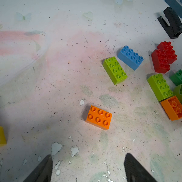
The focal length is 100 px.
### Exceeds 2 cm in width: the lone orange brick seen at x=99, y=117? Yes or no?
Yes.

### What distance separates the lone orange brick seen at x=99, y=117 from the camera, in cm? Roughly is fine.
It's 20 cm away.

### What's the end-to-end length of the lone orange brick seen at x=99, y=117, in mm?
Around 47 mm, longest side.

